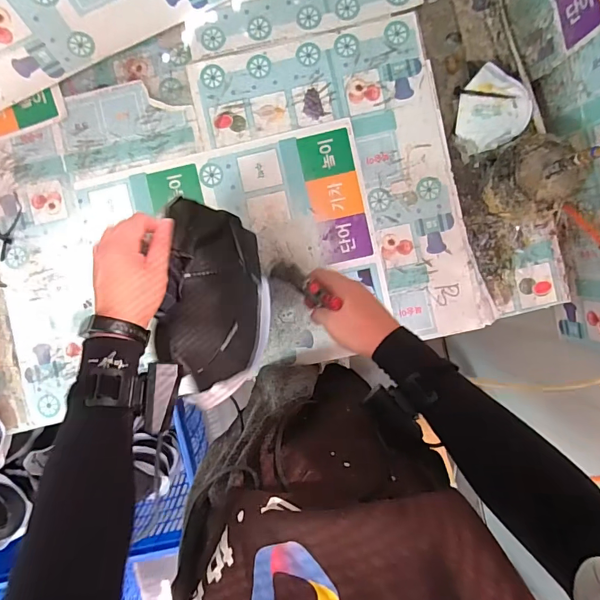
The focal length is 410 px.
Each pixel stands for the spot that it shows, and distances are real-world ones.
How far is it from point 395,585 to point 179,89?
2.396ft

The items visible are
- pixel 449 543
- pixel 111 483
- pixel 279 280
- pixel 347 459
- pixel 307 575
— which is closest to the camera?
pixel 449 543

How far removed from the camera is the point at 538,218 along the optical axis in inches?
23.47

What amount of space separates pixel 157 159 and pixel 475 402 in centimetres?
60.1

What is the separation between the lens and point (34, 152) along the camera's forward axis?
2.230 feet

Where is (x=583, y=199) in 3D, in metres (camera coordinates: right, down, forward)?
(0.436, -0.155, 0.640)

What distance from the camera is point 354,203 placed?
686mm

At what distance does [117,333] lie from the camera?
16.52 inches

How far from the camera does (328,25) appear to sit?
673 millimetres

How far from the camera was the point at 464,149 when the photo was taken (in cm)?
67.8

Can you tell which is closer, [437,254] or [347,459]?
[347,459]

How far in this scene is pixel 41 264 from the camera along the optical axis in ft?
2.283

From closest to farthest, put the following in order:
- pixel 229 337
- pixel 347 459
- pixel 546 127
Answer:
pixel 347 459 → pixel 229 337 → pixel 546 127

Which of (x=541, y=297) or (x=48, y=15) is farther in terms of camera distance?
(x=541, y=297)

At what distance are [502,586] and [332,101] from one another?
2.172 ft

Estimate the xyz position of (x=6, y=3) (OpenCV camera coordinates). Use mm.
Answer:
(-412, -416, 552)

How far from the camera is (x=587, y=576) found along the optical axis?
296mm

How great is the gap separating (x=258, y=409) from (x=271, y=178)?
0.377m

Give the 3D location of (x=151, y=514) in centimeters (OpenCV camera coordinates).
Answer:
(-44.1, 63.5, 122.6)

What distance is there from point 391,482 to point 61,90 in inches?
30.65

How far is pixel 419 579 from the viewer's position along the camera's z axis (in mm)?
238

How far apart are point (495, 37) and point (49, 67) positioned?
28.78 inches

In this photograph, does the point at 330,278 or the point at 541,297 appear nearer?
the point at 330,278
